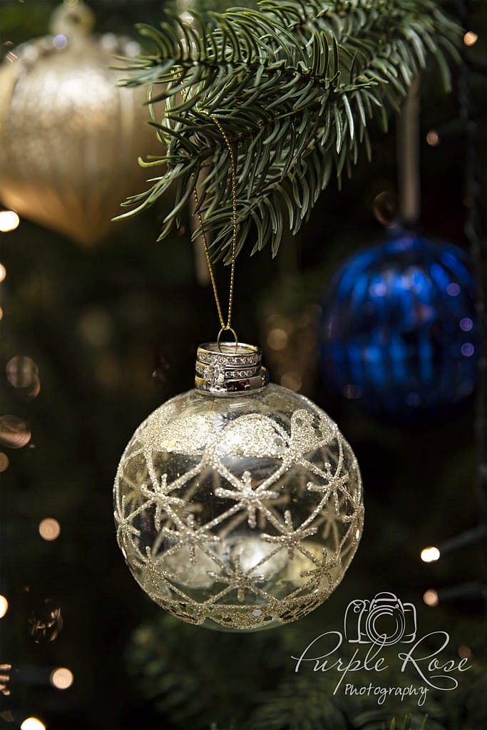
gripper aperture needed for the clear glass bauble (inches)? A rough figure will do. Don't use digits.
three inches
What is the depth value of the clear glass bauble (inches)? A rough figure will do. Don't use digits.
thirteen inches
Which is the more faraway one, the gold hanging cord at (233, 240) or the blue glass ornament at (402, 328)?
the blue glass ornament
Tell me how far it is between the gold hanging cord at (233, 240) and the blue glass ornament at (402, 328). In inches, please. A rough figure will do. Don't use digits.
five inches
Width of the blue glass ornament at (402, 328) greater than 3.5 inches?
no
